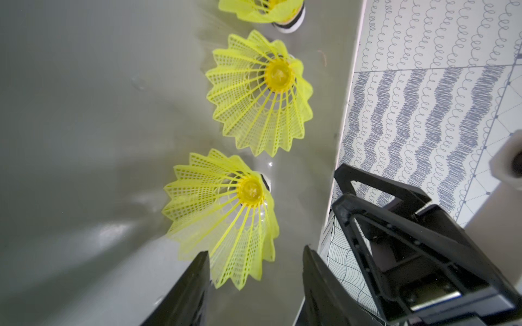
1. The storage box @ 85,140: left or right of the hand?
The answer is left.
